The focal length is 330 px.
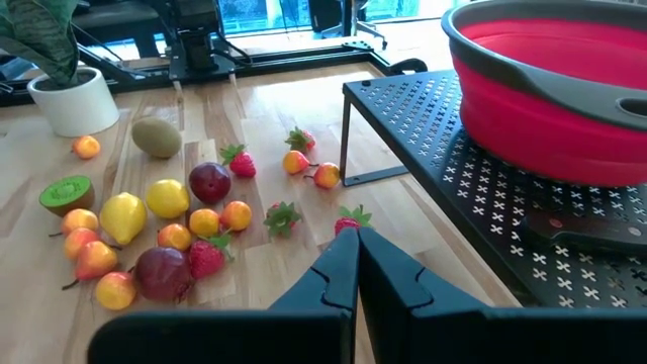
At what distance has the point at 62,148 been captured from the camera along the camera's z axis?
0.480m

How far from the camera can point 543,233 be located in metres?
0.171

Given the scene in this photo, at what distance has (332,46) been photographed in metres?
0.784

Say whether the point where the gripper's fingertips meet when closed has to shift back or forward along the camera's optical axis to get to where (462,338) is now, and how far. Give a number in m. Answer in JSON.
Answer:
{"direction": "back", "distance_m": 0.069}

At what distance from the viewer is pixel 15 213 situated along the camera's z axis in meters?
0.378

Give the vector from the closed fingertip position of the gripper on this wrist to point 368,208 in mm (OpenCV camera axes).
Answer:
(34, 13, 283)

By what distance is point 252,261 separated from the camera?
33.3 cm

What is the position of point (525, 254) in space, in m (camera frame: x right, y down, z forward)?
(0.104, 0.038, 0.174)

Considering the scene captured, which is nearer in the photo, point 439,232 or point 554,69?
point 554,69

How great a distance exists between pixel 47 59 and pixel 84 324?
1.234 ft

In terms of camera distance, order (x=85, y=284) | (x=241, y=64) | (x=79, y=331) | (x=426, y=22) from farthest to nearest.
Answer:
(x=426, y=22) > (x=241, y=64) > (x=85, y=284) > (x=79, y=331)

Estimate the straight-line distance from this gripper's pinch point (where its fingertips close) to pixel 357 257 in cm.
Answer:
2.7

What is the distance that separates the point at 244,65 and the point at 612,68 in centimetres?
61.1

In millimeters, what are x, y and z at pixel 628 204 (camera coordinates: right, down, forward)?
(185, 14, 202)

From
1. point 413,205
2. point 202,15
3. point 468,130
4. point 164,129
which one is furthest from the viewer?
point 202,15

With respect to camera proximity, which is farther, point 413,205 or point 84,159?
point 84,159

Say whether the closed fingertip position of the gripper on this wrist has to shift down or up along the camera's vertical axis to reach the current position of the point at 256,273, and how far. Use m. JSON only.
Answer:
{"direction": "down", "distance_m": 0.071}

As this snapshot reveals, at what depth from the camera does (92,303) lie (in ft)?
0.965

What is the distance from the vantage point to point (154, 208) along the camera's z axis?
356 millimetres

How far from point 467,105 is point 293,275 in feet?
0.710

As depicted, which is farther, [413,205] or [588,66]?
[413,205]

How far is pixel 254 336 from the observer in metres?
0.035

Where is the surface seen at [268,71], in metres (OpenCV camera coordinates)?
(-0.134, -0.239, 0.700)

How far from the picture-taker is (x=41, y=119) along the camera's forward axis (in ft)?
1.788

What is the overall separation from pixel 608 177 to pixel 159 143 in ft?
1.554

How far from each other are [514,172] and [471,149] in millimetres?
35

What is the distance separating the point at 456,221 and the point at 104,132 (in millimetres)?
548
